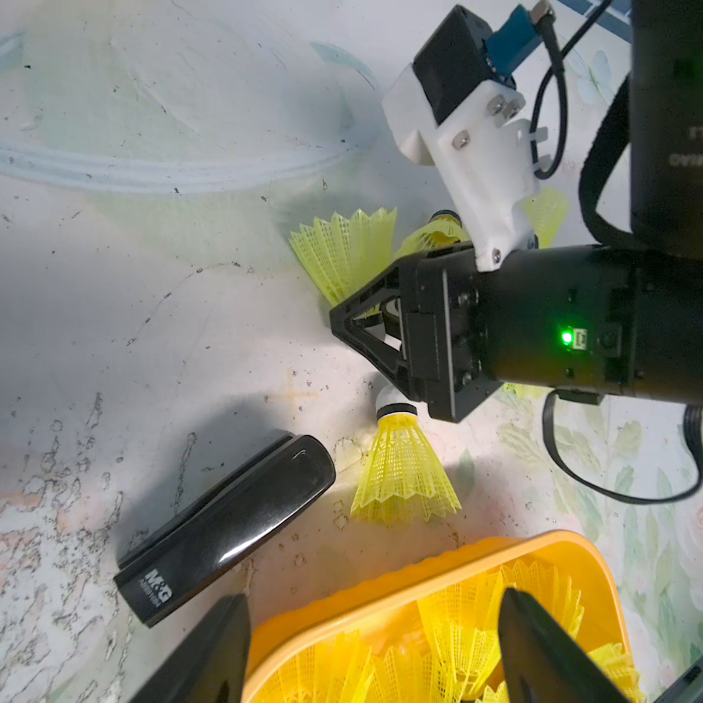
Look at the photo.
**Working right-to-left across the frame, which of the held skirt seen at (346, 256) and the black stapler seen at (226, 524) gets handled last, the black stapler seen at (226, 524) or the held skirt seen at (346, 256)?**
the black stapler

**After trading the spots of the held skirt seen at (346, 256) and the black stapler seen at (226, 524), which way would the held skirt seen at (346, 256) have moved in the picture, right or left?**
left

